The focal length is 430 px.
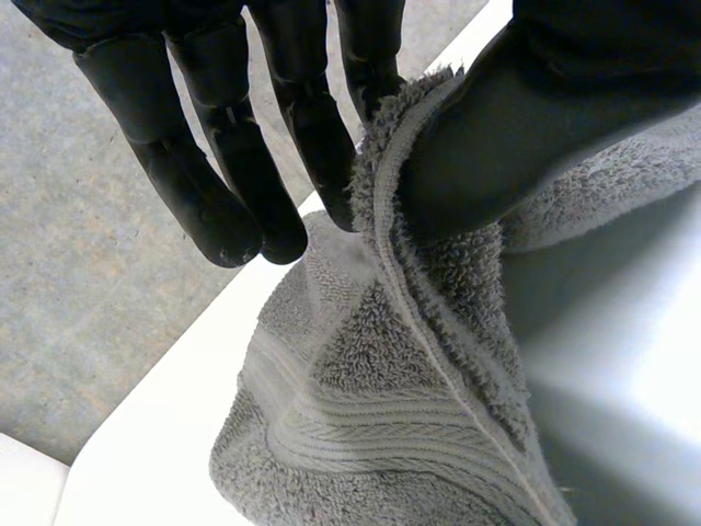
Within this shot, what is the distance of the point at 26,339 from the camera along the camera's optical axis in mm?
581

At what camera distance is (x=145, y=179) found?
61.6 cm

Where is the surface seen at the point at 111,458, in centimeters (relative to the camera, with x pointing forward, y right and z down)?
(50.9, -28.7, 22.9)

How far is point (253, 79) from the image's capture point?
66.2 cm

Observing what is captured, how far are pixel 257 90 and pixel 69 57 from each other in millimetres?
249

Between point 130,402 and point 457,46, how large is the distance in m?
0.78

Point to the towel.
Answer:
(374, 416)

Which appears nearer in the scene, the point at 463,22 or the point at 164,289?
the point at 164,289

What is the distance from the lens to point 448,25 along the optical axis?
2.618 ft

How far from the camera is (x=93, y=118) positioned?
1.897ft

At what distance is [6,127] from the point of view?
21.22 inches

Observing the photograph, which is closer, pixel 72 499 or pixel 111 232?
pixel 72 499

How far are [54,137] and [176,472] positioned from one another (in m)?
0.46

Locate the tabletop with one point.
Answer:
(163, 407)

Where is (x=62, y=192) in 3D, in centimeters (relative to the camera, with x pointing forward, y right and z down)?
(57.5, -38.9, -10.0)

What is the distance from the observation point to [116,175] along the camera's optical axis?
1.969 ft

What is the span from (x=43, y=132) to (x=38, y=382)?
34.2 cm

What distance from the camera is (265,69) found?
667 millimetres
